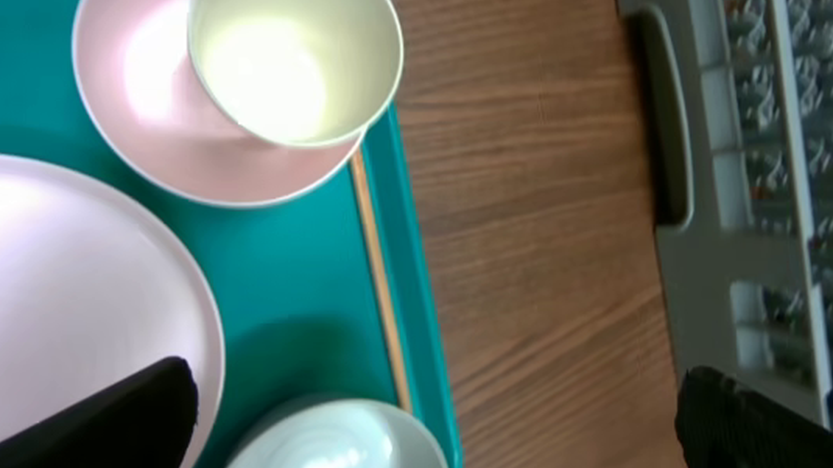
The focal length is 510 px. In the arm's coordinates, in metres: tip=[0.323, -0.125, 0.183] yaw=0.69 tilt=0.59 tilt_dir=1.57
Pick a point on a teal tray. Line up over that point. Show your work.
Teal tray: pixel (279, 254)
Spot straight below the gripper: (296, 265)
Error right in the image ≈ -0.009 m
Error up in the image ≈ 0.006 m
Image right, in the arm's axes = (cos(yaw), sin(yaw)) = (cos(0.69), sin(0.69)) = (0.771, 0.637)
Image up, in the arm's axes = (-sin(yaw), cos(yaw)) = (-0.637, 0.771)
Move = error right * image right + error up * image up = -0.009 * (0.771, 0.637) + 0.006 * (-0.637, 0.771) = (-0.011, -0.001) m
Target = tip + move = (0.323, -0.125) + (-0.011, -0.001) = (0.312, -0.126) m
Distance to move = sqrt((-0.011)^2 + (-0.001)^2) = 0.011 m
Lined up before moving (within 0.02 m)? 0.011 < 0.02, so yes
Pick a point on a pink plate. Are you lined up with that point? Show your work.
Pink plate: pixel (165, 128)
Spot straight below the gripper: (296, 265)
Error right in the image ≈ -0.062 m
Error up in the image ≈ 0.067 m
Image right, in the arm's axes = (cos(yaw), sin(yaw)) = (cos(0.69), sin(0.69)) = (0.771, 0.637)
Image up, in the arm's axes = (-sin(yaw), cos(yaw)) = (-0.637, 0.771)
Move = error right * image right + error up * image up = -0.062 * (0.771, 0.637) + 0.067 * (-0.637, 0.771) = (-0.090, 0.012) m
Target = tip + move = (0.323, -0.125) + (-0.090, 0.012) = (0.233, -0.113) m
Distance to move = sqrt((-0.090)^2 + 0.012^2) = 0.091 m
Lined up (within 0.02 m)? 0.091 >= 0.02, so no
